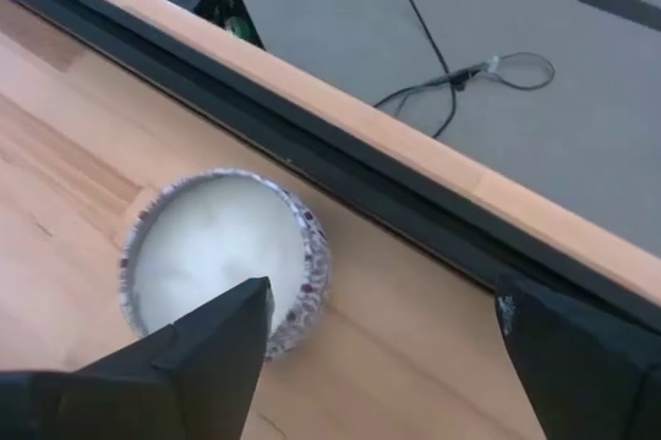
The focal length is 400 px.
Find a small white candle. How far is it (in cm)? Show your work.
Location: (218, 264)
Edge pixels: (127, 241), (329, 280)
Apparent size = √((329 - 127)² + (280 - 241)²) = 206 px
Real size ≈ 6.3 cm
Distance = focal length · real size / apparent size = 400 · 6.3 / 206 = 12.2 cm
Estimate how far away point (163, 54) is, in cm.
16.6
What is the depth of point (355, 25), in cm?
117.7
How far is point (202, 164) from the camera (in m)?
0.168
